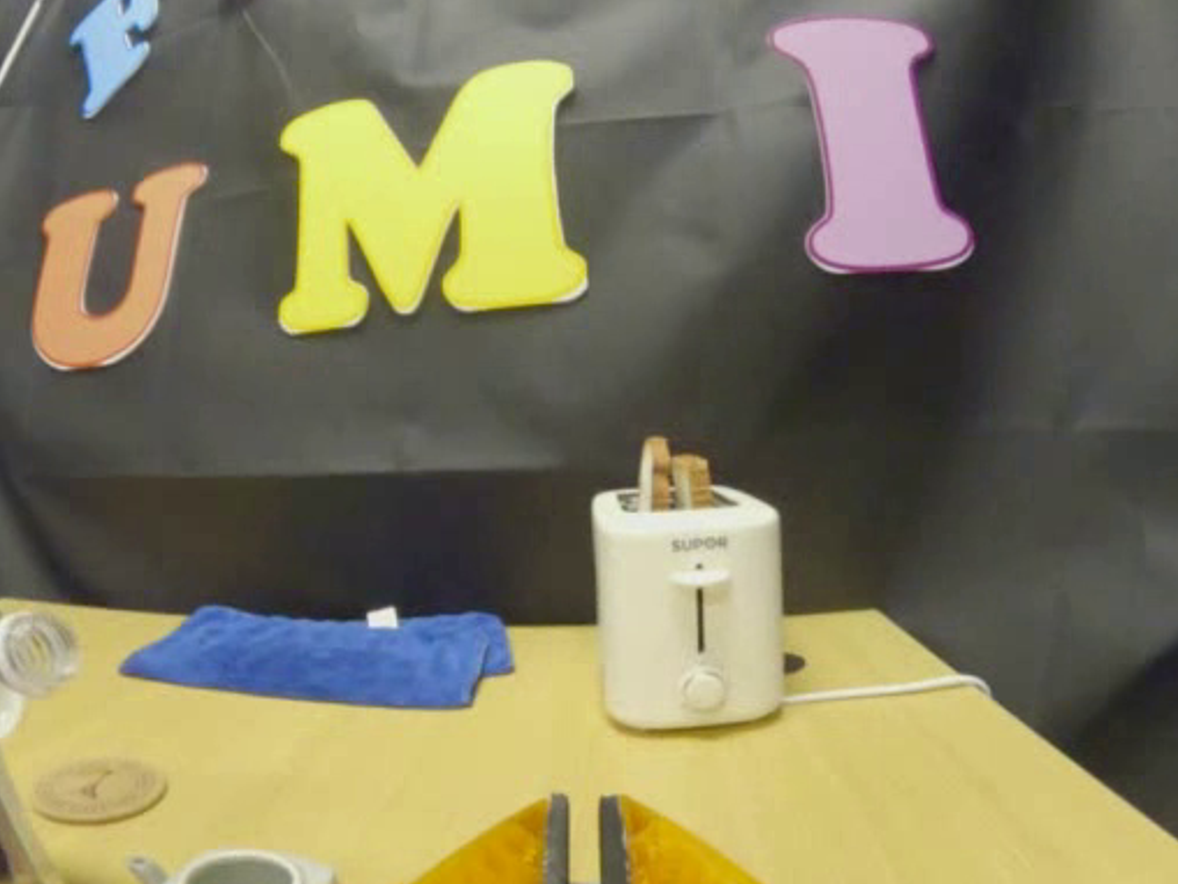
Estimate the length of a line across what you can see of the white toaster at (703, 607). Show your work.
Real size ≈ 12.3 cm
Edges: (596, 610), (780, 605)
Size in pixels = √((780 − 596)² + (610 − 605)²) = 184 px
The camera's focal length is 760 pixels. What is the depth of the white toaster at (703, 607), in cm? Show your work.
Depth = focal length × real size / size in pixels = 760 × 12.3 / 184 = 50.8 cm
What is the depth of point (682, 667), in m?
0.49
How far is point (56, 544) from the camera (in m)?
0.93
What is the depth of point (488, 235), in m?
0.73
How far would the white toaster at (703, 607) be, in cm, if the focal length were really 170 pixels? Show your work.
Depth = focal length × real size / size in pixels = 170 × 12.3 / 184 = 11.4 cm
